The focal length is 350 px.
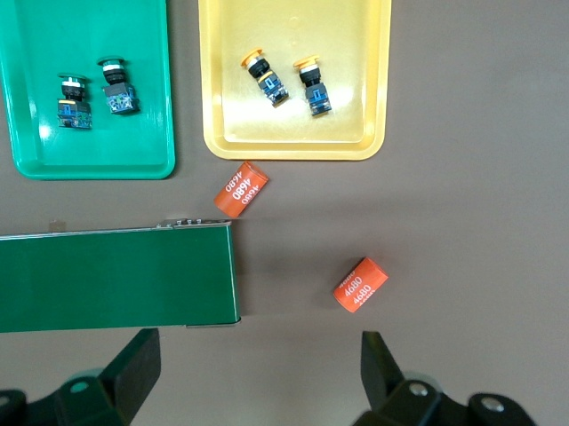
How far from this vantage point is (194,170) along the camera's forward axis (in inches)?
21.52

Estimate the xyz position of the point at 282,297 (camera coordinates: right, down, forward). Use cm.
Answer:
(-0.8, 14.1, 58.1)

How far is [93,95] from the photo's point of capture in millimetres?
530

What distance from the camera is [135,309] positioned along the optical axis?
0.517 meters

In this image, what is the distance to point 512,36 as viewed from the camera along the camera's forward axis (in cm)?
49.2

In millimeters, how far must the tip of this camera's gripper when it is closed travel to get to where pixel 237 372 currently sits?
505

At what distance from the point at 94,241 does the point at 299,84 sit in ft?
1.252

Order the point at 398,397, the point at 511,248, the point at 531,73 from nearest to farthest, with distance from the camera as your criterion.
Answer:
the point at 398,397
the point at 531,73
the point at 511,248

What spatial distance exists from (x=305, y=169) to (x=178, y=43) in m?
0.267

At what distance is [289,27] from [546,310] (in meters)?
0.615

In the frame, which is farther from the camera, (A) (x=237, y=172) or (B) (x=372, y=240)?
(B) (x=372, y=240)

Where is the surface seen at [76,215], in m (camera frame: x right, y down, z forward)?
(-0.348, 0.001, 0.567)

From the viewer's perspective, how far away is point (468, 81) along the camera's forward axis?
1.659 ft

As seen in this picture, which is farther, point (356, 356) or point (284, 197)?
point (356, 356)

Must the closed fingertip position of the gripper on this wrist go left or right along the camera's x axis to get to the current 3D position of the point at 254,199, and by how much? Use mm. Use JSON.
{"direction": "left", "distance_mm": 41}

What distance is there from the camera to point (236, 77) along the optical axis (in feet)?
1.695

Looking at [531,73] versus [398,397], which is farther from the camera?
[531,73]

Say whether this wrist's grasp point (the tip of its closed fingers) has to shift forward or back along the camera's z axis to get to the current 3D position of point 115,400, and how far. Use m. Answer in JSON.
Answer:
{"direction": "back", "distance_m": 0.052}

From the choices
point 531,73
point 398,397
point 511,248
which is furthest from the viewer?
point 511,248

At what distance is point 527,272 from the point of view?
55.8 cm

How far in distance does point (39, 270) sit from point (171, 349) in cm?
24.7

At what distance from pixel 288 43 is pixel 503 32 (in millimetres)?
311

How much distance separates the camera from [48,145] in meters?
0.546

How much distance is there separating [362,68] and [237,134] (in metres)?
0.211

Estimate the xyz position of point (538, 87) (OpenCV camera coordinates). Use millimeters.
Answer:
(372, -188, 504)

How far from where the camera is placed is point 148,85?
20.63 inches

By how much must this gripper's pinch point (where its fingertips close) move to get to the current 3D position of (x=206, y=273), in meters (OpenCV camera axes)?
(-0.107, 0.028, 0.343)
